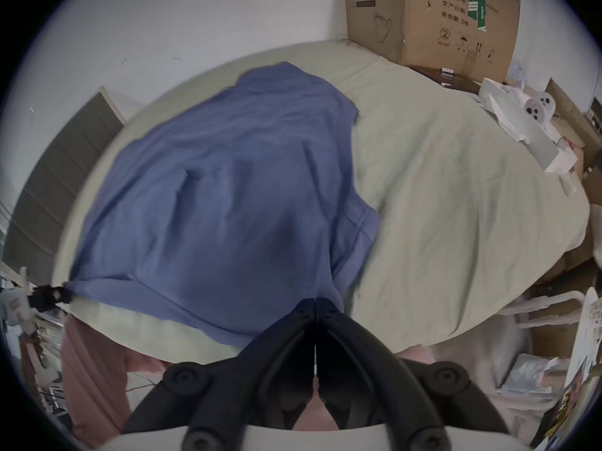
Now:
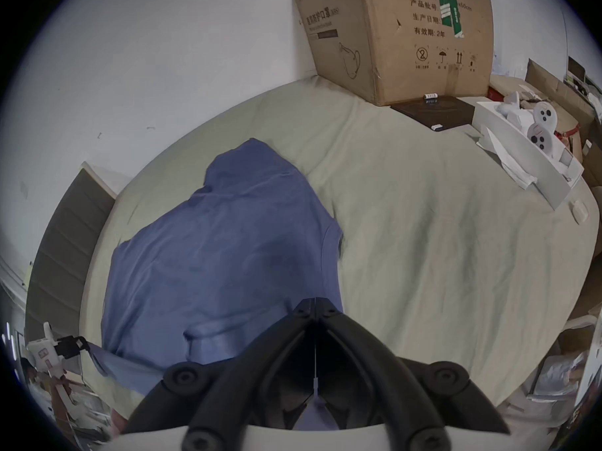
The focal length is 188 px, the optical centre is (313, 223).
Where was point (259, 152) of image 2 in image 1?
[290, 70]
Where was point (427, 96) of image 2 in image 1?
[444, 70]
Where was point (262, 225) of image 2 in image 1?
[287, 106]
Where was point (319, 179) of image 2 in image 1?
[343, 88]
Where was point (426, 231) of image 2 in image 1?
[429, 128]
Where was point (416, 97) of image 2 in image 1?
[434, 67]
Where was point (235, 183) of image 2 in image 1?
[266, 84]
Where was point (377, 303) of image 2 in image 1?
[386, 155]
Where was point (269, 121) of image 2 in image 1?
[300, 59]
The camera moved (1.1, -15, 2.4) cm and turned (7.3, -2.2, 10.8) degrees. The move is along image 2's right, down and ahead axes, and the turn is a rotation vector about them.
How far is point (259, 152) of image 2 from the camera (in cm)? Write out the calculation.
In image 1: (290, 70)
Lens distortion: too large to triangulate
Depth by eye ≈ 36.3 cm
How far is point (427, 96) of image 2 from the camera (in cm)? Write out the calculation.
In image 1: (444, 70)
Lens distortion: too large to triangulate
Depth by eye ≈ 39.4 cm
